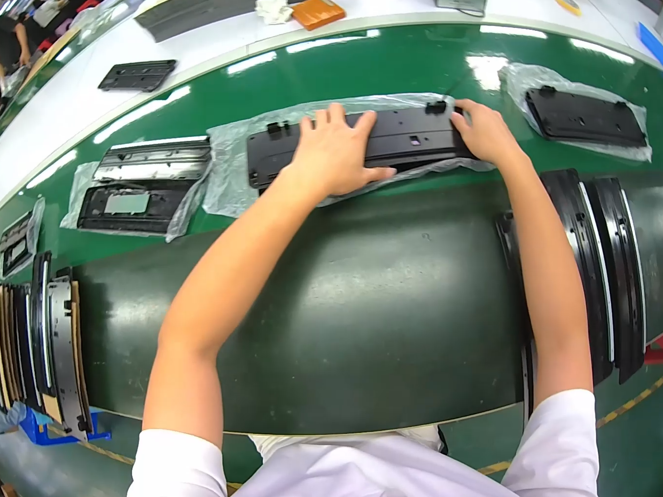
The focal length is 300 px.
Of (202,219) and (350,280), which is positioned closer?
(350,280)

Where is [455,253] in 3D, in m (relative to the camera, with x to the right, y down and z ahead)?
(0.176, 0.006, 0.399)

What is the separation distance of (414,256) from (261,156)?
259 millimetres

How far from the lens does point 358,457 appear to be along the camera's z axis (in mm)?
314

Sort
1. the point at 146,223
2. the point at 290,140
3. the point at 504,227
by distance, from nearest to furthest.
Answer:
1. the point at 504,227
2. the point at 290,140
3. the point at 146,223

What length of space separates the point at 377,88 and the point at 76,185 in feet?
2.785

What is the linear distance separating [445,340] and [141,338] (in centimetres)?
50.9

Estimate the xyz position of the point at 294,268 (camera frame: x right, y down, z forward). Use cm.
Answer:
(-5.3, 2.9, 43.2)

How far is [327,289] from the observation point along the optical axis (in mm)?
415

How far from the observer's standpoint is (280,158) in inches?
16.65

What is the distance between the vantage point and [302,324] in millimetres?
411

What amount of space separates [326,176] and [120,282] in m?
0.465

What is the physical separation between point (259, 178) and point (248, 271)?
15.9 centimetres

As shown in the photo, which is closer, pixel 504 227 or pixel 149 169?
pixel 504 227

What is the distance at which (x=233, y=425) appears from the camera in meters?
0.403

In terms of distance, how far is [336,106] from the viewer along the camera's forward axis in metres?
0.389

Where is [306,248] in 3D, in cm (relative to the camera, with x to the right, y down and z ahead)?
(-3.7, 0.1, 43.8)

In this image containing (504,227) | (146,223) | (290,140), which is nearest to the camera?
(504,227)

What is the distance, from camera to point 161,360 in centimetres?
25.6

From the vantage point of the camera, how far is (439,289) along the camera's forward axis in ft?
1.281

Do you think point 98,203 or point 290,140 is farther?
point 98,203

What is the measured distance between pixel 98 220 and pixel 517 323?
32.62 inches

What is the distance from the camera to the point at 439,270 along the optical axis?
0.398m
